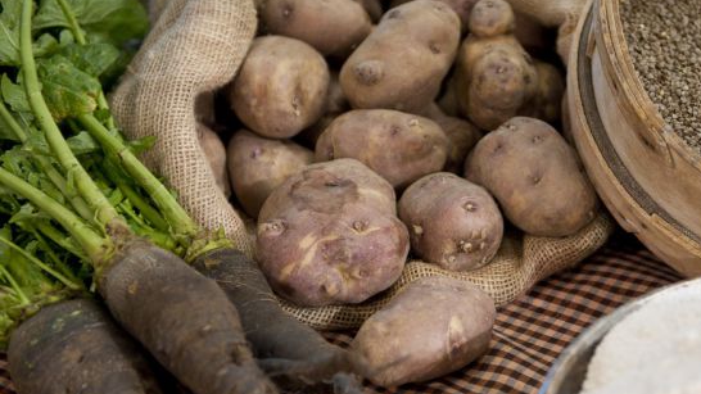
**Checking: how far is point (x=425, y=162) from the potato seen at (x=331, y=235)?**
around 11.5 centimeters

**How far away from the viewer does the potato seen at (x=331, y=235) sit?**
around 89.1 centimeters

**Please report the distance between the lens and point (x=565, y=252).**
around 97.5 centimeters

